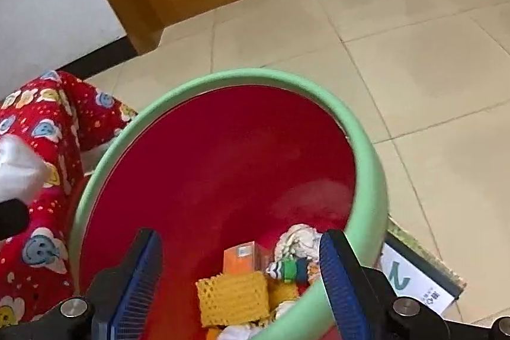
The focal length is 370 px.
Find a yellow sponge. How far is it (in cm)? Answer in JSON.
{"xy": [230, 299], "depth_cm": 36.3}
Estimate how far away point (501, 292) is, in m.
0.521
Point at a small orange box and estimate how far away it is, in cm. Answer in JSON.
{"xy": [244, 259], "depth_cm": 39.3}
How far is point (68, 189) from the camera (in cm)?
29.6
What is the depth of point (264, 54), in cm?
134.9
